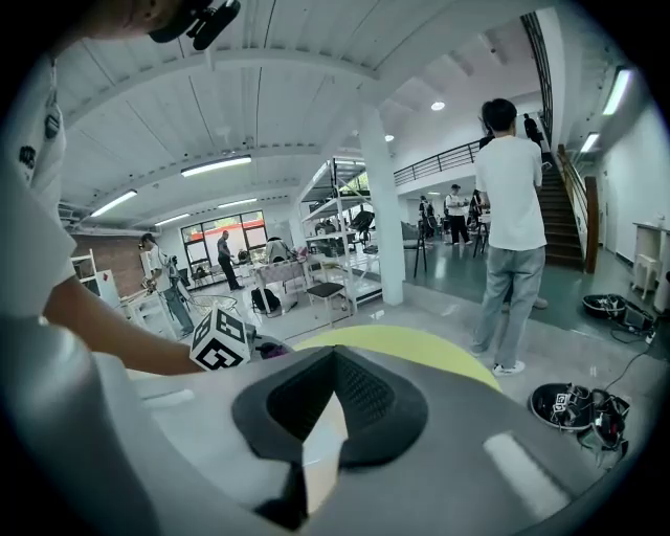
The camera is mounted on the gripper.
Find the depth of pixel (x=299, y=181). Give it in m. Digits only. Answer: 4.237
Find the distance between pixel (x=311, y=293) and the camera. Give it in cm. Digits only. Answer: 181.9
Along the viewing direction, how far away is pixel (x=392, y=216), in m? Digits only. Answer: 1.748
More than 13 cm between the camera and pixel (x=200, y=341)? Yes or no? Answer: Yes
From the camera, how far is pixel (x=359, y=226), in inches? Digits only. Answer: 72.3
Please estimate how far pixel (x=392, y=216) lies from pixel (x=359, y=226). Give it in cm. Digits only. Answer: 40.4
